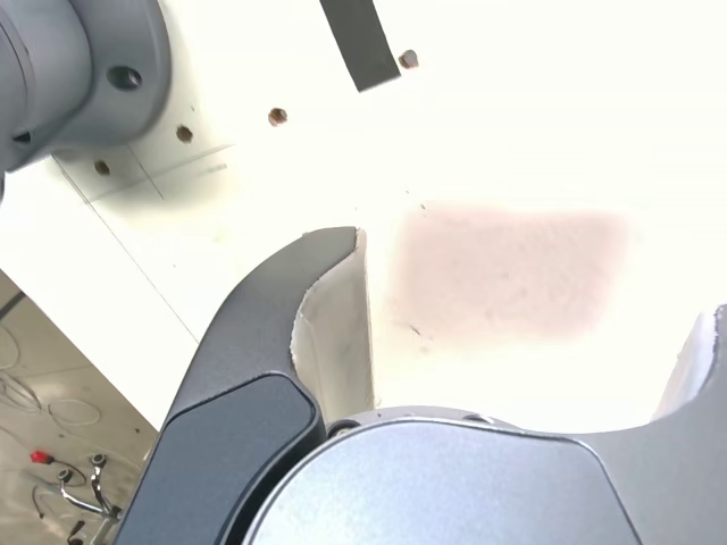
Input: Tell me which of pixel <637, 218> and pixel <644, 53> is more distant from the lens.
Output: That would be pixel <637, 218>.
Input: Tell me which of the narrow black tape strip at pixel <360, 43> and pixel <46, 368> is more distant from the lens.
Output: That would be pixel <46, 368>.
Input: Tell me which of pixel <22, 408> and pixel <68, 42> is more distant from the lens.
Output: That would be pixel <22, 408>.
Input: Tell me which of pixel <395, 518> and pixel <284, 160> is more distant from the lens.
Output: That would be pixel <284, 160>.
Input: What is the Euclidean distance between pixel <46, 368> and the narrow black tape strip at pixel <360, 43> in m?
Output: 2.010 meters or so.
